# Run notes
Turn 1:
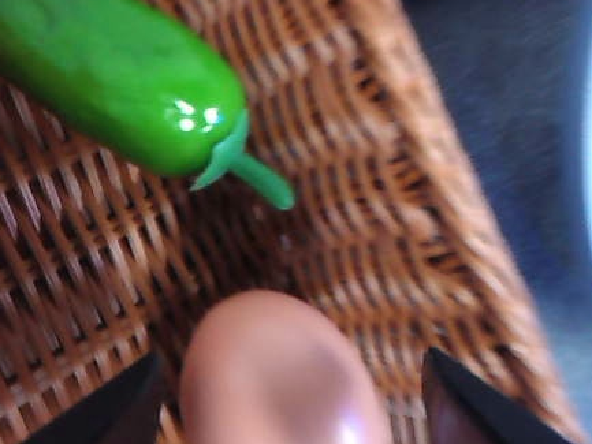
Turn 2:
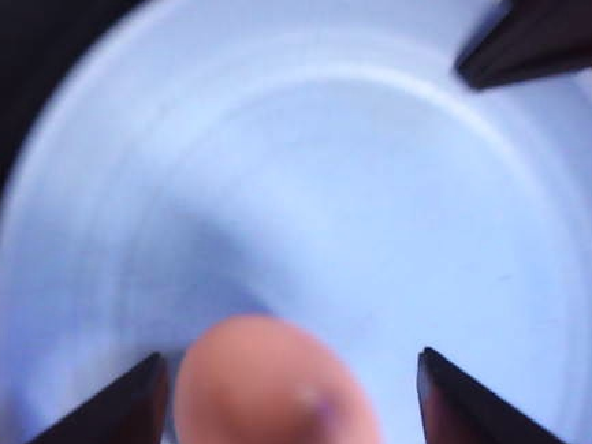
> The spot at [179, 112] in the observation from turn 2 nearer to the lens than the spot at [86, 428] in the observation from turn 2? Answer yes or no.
No.
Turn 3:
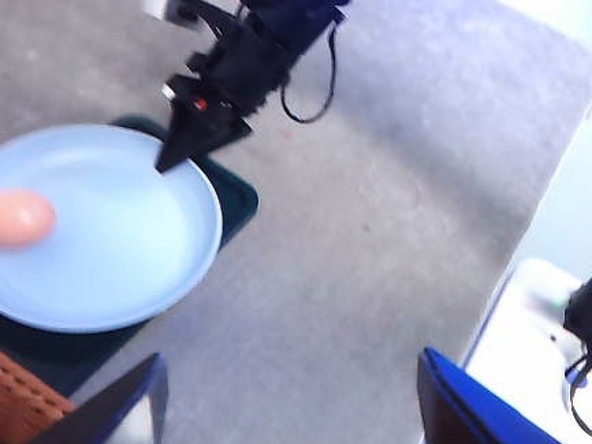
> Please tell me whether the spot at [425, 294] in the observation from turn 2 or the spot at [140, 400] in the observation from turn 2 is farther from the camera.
The spot at [425, 294] in the observation from turn 2.
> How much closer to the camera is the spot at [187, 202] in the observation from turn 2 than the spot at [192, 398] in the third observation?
259 mm.
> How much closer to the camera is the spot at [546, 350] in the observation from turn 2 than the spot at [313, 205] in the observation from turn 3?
388 mm.
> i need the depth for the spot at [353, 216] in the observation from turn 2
Approximately 206 mm.
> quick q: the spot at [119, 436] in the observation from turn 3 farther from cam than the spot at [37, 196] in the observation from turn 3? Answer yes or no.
No.
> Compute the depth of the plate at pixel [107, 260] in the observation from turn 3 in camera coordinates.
Approximately 506 mm.
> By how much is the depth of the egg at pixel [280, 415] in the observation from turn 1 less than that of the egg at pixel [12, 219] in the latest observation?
372 mm.
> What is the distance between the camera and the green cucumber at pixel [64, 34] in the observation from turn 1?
Approximately 124 mm.
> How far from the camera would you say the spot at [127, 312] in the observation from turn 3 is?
Approximately 477 mm.
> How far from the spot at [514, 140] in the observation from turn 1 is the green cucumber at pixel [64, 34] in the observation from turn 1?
Approximately 169 mm.
